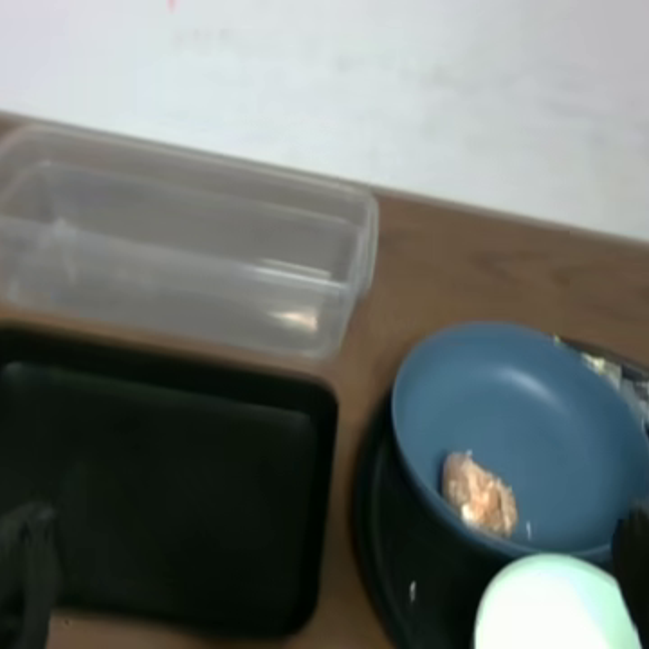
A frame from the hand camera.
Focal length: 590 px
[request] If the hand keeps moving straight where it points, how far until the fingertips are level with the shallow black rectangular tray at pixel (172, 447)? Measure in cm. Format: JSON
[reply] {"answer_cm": 27.2}
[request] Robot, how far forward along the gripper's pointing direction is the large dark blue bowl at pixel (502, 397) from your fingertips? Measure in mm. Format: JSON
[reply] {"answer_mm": 355}
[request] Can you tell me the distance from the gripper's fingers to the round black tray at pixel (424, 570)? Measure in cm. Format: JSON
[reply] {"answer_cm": 33.1}
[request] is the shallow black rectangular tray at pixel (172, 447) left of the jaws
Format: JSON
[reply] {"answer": true}
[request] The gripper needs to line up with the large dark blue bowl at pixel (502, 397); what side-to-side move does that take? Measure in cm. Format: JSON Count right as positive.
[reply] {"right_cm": 13.5}
